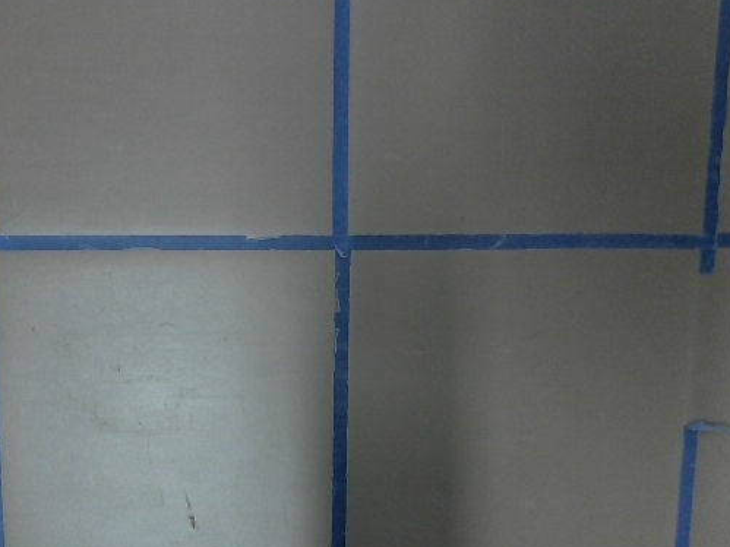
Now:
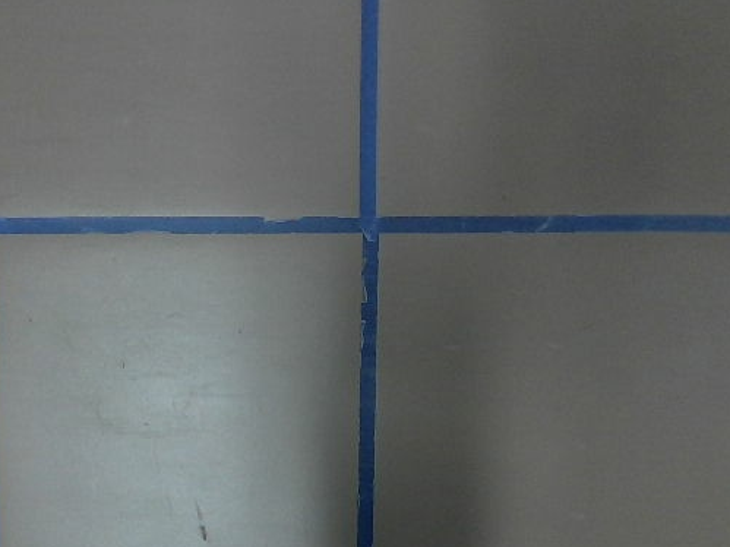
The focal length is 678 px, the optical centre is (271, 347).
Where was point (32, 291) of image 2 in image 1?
[34, 303]
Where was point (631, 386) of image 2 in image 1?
[576, 387]
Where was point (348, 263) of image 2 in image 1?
[323, 277]
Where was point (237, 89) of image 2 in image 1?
[221, 119]
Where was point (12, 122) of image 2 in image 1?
[15, 147]
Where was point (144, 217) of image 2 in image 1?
[136, 235]
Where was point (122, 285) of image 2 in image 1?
[117, 297]
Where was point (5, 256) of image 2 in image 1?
[9, 271]
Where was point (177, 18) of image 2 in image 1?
[166, 54]
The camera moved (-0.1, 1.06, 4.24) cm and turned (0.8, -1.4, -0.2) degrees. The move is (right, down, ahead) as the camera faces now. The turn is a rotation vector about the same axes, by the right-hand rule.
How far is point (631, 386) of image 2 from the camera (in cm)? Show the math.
Same point in image 1: (576, 387)
Lens distortion: small
Corrected for the turn = (576, 387) rotated by (-0.8, 1.4, 0.2) degrees = (596, 398)
Parallax in x = 596 - 631 = -35 px
Pixels from centre = 596 - 271 = 325 px
Depth = (focal length * move right - pixels from centre * move ahead) / parallax = (678 * (-0.1) - 325 * 4.24) / (-35) = (-67.8 - 1378) / (-35) = -1445.8 / (-35) = 41.3 cm
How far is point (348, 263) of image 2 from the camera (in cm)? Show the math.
Same point in image 1: (323, 277)
Lens distortion: small
Corrected for the turn = (323, 277) rotated by (-0.8, 1.4, 0.2) degrees = (340, 287)
Parallax in y = 287 - 263 = 24 px
Pixels from centre = 287 - 347 = -60 px
Depth = (focal length * move down - pixels from centre * move ahead) / parallax = (678 * 1.06 - (-60) * 4.24) / 24 = (718.68 - (-254.4)) / 24 = 973.08 / 24 = 40.5 cm
